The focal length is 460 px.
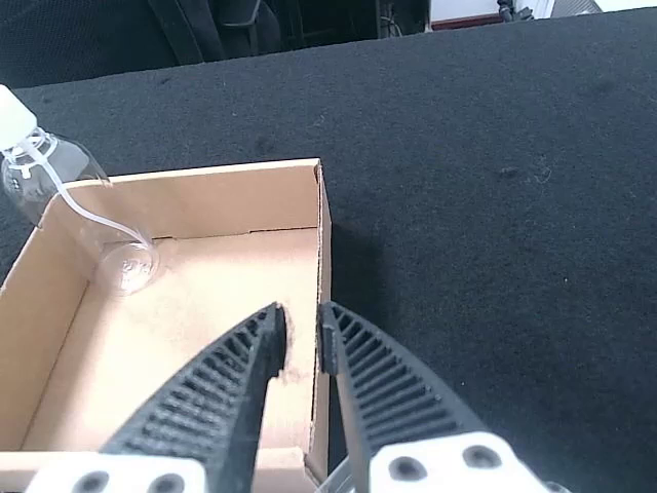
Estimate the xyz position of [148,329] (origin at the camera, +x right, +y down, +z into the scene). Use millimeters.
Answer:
(-105, 52, 284)

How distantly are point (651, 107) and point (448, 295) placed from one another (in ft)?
0.638

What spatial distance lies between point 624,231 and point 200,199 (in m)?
0.242

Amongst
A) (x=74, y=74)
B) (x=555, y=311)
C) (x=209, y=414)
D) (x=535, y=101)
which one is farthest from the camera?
(x=74, y=74)

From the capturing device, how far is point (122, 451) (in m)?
0.083

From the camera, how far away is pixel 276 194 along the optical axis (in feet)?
0.923

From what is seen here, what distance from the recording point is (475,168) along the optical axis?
29.8 cm

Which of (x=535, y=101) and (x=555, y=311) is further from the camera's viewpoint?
(x=535, y=101)

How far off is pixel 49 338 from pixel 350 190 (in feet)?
0.672

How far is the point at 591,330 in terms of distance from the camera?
0.228 meters

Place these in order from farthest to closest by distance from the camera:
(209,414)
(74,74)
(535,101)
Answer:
(74,74), (535,101), (209,414)

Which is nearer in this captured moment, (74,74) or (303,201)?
(303,201)

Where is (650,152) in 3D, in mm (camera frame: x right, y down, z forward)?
(199, -55, 283)

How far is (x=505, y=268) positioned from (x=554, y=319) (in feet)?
0.118

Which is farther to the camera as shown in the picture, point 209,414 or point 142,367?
point 142,367

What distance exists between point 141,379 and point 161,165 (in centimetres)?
16.3

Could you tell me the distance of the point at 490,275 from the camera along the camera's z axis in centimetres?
25.4

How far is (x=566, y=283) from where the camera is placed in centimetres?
24.3

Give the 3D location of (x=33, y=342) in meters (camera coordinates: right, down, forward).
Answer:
(-0.164, 0.057, 0.267)

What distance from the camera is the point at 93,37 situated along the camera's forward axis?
0.606 metres

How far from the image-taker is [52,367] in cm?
28.0

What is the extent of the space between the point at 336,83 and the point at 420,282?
0.195m

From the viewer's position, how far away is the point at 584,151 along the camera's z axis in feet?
0.957
